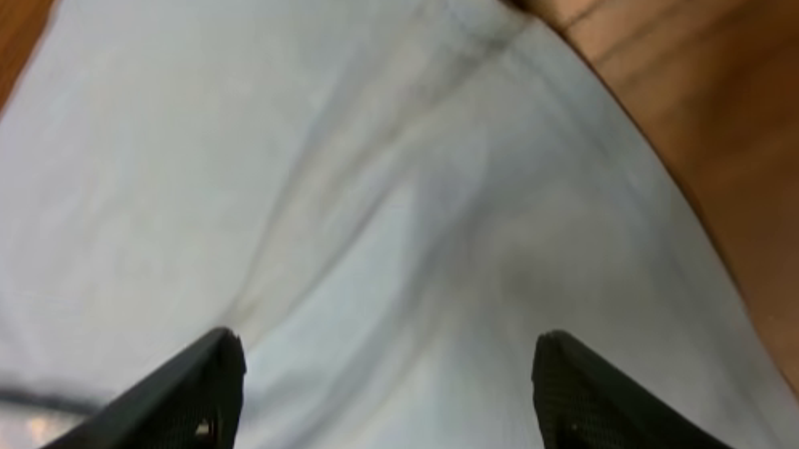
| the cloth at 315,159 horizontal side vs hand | Left. |
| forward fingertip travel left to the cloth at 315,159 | 0.080 meters. |
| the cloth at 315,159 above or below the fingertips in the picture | Above. |
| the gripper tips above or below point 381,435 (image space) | Above. |
